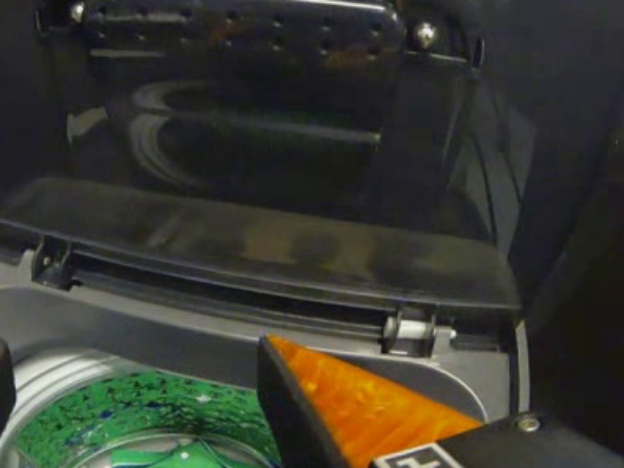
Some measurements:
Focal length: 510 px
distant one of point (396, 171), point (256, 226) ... point (256, 226)
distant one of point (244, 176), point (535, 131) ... point (244, 176)
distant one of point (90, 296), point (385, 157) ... point (90, 296)
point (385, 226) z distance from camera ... 27.3 cm
